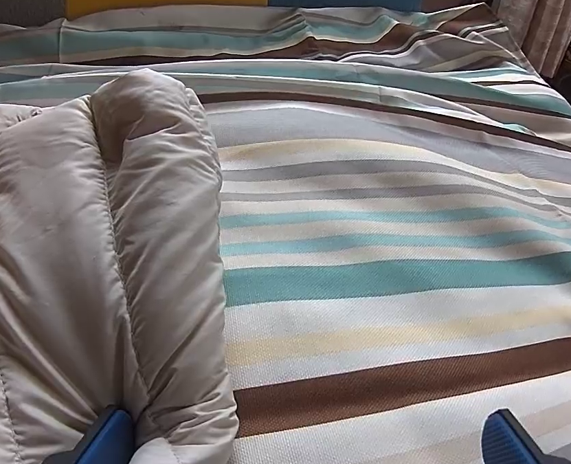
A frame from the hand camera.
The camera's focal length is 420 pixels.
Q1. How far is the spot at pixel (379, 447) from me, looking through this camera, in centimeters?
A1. Approximately 10.8 centimeters

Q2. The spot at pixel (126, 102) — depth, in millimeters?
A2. Approximately 127 millimeters

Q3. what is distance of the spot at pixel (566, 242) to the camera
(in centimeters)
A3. Approximately 21.0 centimeters

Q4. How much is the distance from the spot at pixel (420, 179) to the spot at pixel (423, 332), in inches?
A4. Approximately 4.2 inches

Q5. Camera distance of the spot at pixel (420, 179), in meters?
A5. Approximately 0.224 meters

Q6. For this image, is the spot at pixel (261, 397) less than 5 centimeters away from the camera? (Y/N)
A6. N

